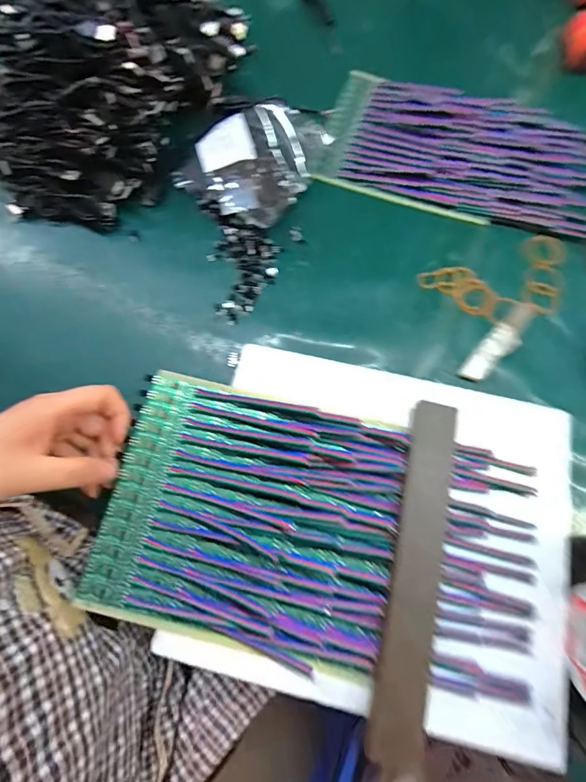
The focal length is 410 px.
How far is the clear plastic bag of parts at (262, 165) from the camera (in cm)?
41.8
